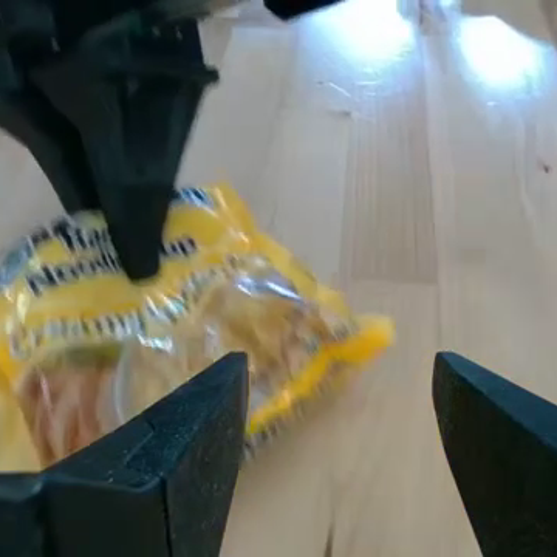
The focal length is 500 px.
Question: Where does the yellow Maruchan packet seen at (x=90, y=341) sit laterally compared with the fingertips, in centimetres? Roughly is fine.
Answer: Just about 7 centimetres to the left.

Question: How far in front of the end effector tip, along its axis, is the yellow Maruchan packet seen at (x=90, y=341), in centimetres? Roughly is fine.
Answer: It's 5 centimetres.

